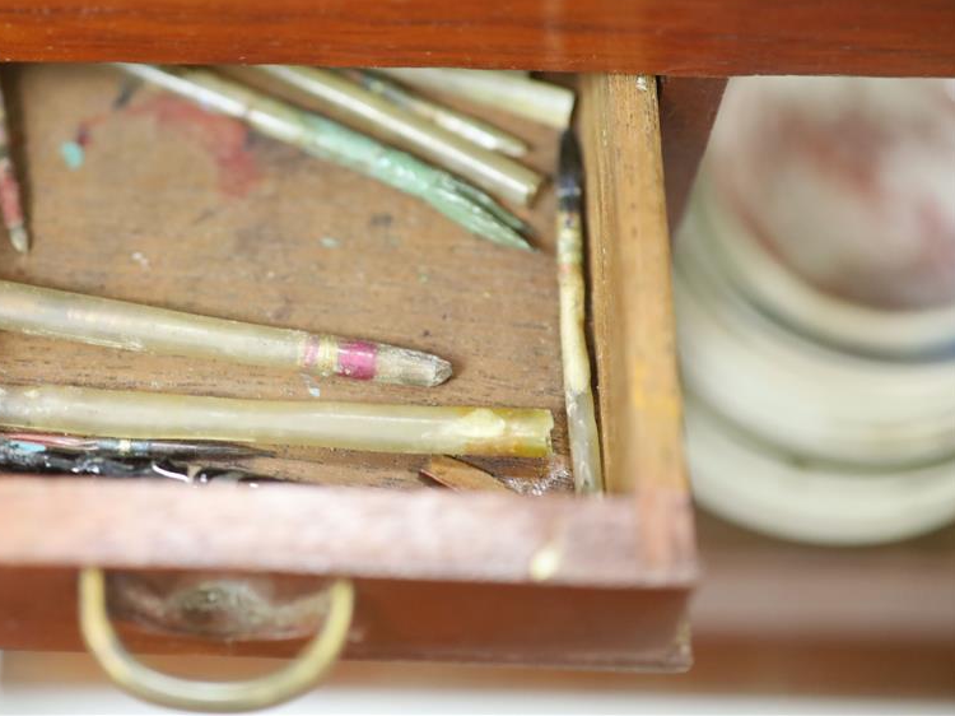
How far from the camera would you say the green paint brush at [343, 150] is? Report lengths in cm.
around 31.7 centimeters
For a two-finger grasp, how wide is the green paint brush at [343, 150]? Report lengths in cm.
around 0.5 centimeters
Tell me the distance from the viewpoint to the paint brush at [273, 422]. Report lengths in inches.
around 11.3 inches
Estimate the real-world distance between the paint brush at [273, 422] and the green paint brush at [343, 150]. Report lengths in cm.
around 4.9 centimeters
